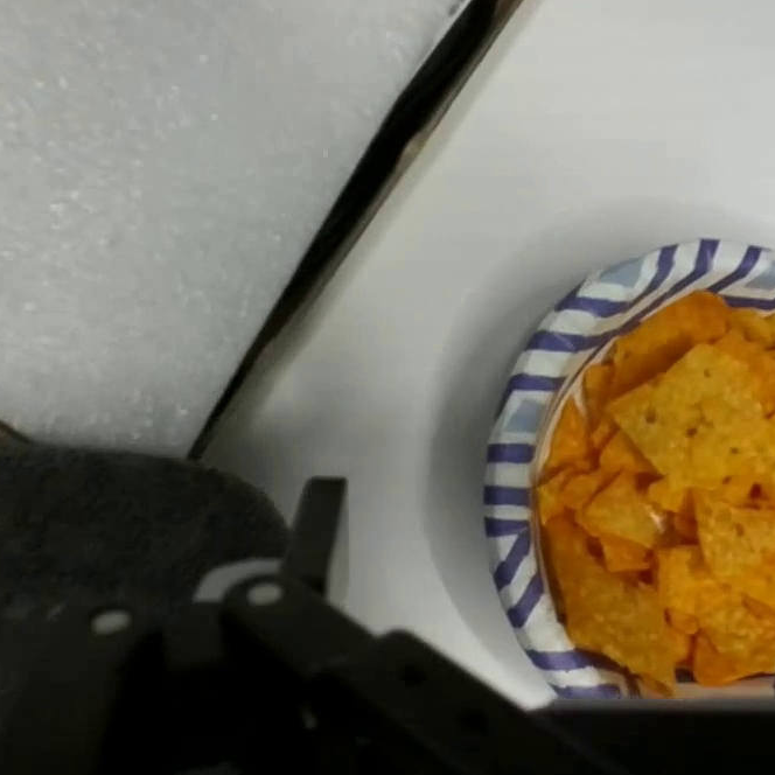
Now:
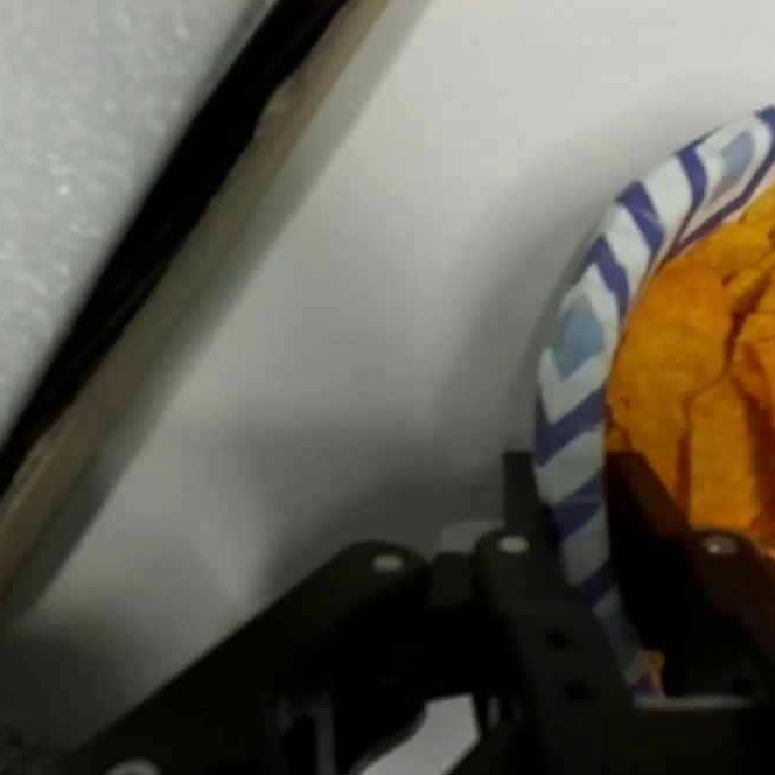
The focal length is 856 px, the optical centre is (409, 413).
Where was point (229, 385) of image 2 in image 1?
[355, 325]
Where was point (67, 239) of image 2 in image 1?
[295, 233]
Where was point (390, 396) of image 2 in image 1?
[457, 338]
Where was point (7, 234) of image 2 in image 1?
[265, 229]
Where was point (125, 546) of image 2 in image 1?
[287, 423]
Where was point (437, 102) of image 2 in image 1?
[499, 143]
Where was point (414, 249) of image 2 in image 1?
[479, 242]
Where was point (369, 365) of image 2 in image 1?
[445, 317]
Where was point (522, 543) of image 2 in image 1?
on the gripper
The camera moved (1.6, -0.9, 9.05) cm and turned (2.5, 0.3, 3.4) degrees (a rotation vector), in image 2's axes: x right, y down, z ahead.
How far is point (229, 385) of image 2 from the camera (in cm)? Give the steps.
Same point in image 1: (355, 325)
Lens distortion: small
Without the rotation = (355, 325) rotated by (-2.5, -0.3, -3.4) degrees = (347, 366)
Shift in x = 347 - 229 = 118 px
Pixels from centre = 347 - 409 = -62 px
Depth = (focal length * move right - pixels from centre * move ahead) / shift = (856 * 1.6 - (-62) * 9.05) / 118 = (1369.6 - (-561.1)) / 118 = 1930.7 / 118 = 16.4 cm
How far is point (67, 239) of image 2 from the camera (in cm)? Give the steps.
Same point in image 1: (295, 233)
Lens distortion: small
Without the rotation = (295, 233) rotated by (-2.5, -0.3, -3.4) degrees = (282, 279)
Shift in x = 282 - 67 = 215 px
Pixels from centre = 282 - 409 = -127 px
Depth = (focal length * move right - pixels from centre * move ahead) / shift = (856 * 1.6 - (-127) * 9.05) / 215 = (1369.6 - (-1149.35)) / 215 = 2518.95 / 215 = 11.7 cm
